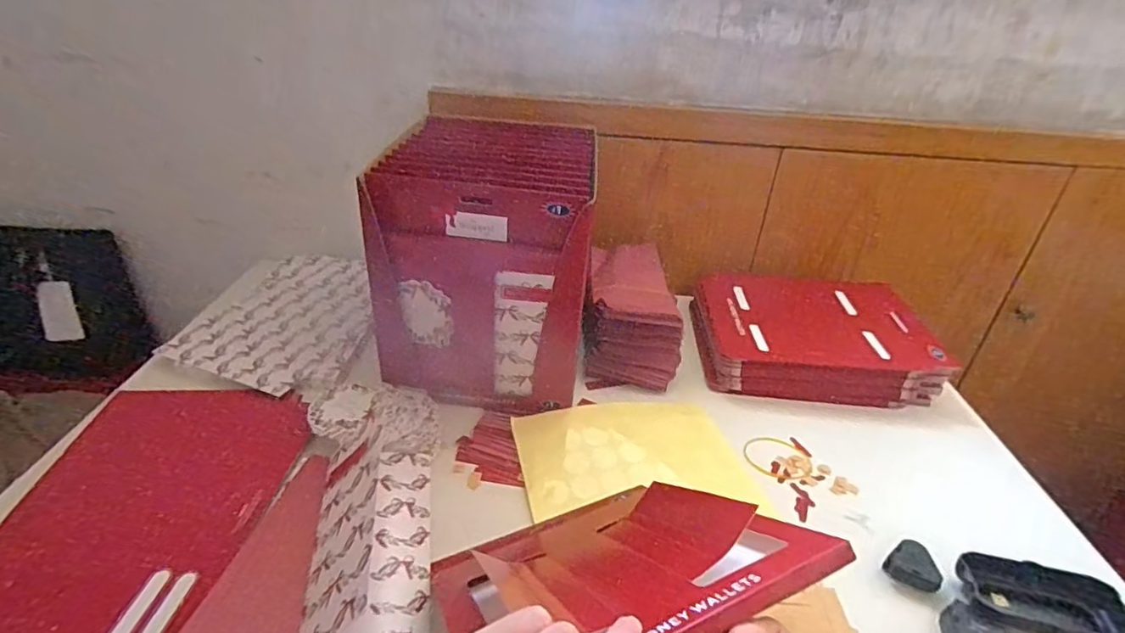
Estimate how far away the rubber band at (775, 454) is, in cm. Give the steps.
Edge pixels: (742, 454), (812, 456)
Actual size ≈ 7.0 cm
Size in the image = sqrt((812 - 742)^2 + (456 - 454)^2) = 70 px
Focal length ≈ 550 px
Distance from the camera = focal length * actual size / size in the image = 550 * 7.0 / 70 = 55.0 cm
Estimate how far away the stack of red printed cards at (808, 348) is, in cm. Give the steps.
Edge pixels: (696, 344), (959, 363)
Actual size ≈ 33.7 cm
Size in the image = sqrt((959 - 696)^2 + (363 - 344)^2) = 264 px
Distance from the camera = focal length * actual size / size in the image = 550 * 33.7 / 264 = 70.2 cm
